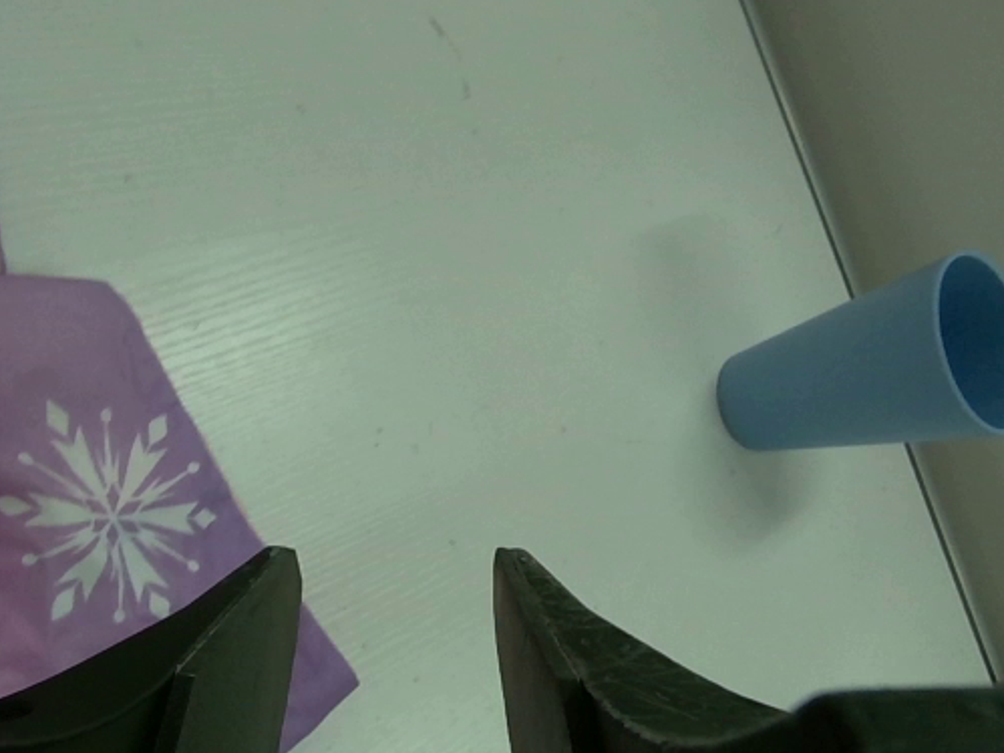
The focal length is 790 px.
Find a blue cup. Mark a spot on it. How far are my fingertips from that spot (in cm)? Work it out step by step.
Where the fingertips would meet: pixel (391, 562), depth ≈ 14.9 cm
Blue cup: pixel (924, 359), depth ≈ 34.2 cm
Forward = object depth − fingertip depth = 34.2 − 14.9 = 19.3 cm
Right of the fingertips ≈ 22.6 cm
Down from the fingertips ≈ -6.7 cm
Distance = √(forward² + right² + down²) = √(19.3² + 22.6² + (-6.7)²) = 30.5 cm
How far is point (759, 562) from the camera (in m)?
0.450
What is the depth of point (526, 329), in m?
0.384
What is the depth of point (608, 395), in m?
0.407
